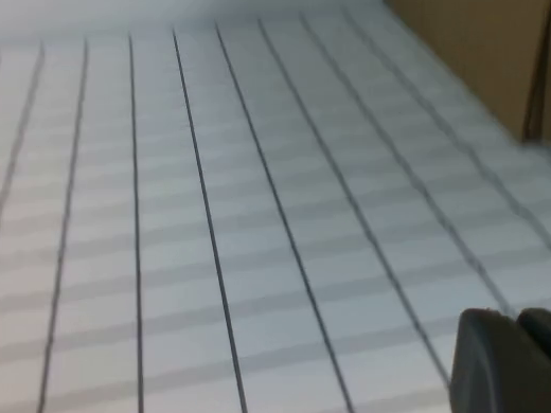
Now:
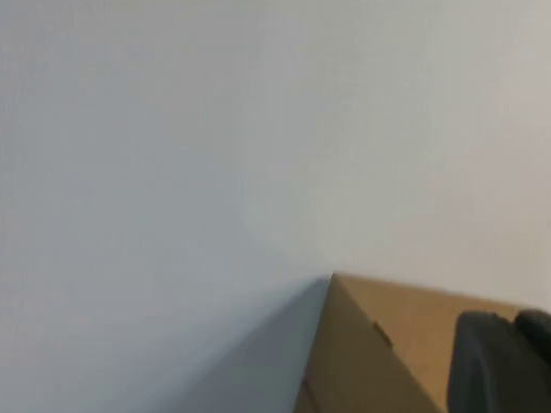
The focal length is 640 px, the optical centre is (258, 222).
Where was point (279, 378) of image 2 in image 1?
out of view
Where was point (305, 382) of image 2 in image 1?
out of view
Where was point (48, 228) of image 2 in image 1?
out of view
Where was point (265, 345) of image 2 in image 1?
out of view
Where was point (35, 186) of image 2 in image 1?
out of view
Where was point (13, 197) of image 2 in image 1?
out of view
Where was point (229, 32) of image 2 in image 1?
out of view
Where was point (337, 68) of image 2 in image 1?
out of view
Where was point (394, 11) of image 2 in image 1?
out of view
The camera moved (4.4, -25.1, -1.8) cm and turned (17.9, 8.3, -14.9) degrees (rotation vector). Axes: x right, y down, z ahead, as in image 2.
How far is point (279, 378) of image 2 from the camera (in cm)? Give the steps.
Same point in image 1: out of view, so can't triangulate
Estimated depth ≈ 68.7 cm
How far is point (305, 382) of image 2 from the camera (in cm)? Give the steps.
Same point in image 1: out of view, so can't triangulate
Estimated depth ≈ 68.7 cm
